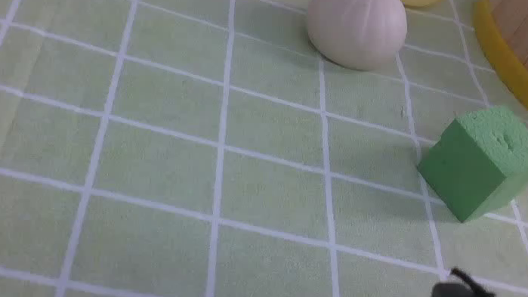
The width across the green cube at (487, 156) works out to 1.9 inches.
